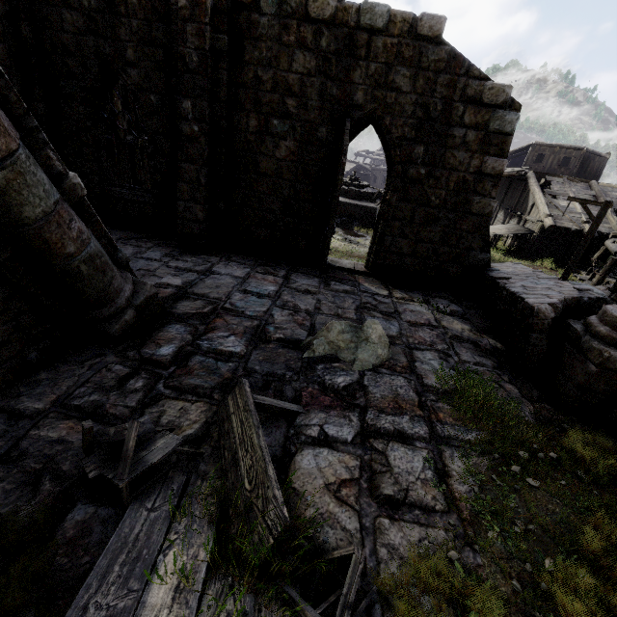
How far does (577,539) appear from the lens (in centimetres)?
302

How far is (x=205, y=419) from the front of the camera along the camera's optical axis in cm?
384

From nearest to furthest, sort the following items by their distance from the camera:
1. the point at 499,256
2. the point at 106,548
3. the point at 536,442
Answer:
the point at 106,548
the point at 536,442
the point at 499,256

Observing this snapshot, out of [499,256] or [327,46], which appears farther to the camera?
[499,256]

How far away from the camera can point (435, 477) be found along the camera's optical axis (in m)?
3.63

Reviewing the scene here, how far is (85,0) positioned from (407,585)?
12.2 metres

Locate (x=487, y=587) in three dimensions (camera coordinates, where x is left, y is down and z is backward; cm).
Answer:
(-149, 232, -256)

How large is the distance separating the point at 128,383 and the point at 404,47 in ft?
28.3

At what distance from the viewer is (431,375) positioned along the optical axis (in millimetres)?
5344

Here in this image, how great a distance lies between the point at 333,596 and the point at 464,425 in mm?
2979

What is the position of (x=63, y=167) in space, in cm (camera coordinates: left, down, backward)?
(288, -166, -362)

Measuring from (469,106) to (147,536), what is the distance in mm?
9521

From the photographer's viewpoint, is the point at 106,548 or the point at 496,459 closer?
the point at 106,548

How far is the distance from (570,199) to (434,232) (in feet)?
31.8

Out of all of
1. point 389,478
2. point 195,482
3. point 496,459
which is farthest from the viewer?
point 496,459

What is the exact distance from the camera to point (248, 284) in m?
7.34

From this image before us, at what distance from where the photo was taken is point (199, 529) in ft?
8.59

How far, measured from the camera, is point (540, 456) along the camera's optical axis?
3.90 meters

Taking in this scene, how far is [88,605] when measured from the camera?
187 cm

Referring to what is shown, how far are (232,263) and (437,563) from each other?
7346 millimetres

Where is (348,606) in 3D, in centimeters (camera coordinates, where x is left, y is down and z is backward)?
(-27, 203, -210)

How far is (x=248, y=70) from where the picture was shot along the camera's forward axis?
743cm
